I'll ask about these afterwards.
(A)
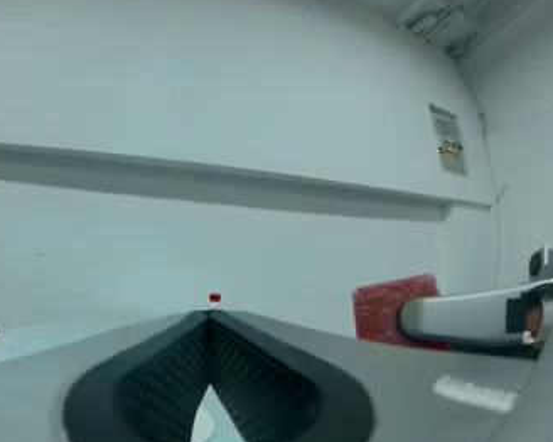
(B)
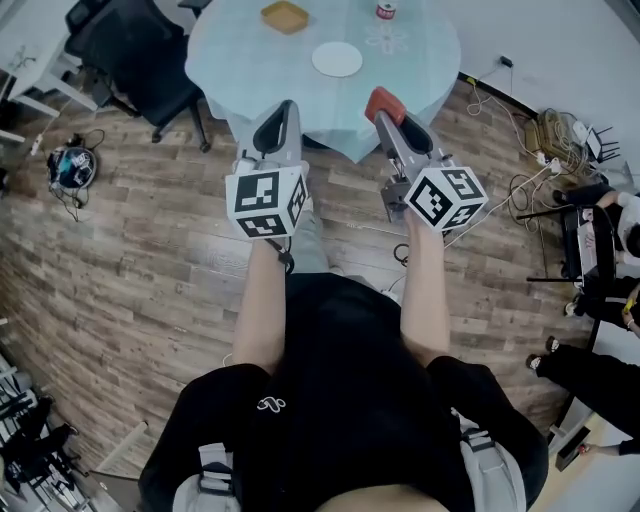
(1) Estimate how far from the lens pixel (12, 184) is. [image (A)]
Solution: Depth: 31.5 inches.
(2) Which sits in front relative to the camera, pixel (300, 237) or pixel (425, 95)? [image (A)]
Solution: That would be pixel (300, 237).
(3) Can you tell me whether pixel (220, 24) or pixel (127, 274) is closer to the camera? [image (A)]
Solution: Pixel (127, 274) sits closer.
